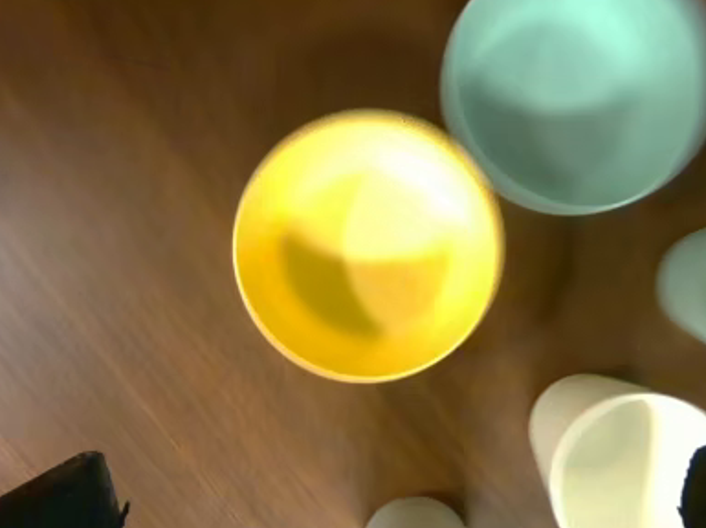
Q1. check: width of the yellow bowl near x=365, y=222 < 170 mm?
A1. yes

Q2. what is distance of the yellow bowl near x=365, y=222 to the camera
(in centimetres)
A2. 31.1 cm

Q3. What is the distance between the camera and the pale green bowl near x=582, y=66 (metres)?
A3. 0.309 m

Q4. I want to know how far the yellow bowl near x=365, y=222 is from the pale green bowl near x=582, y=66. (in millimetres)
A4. 139 mm

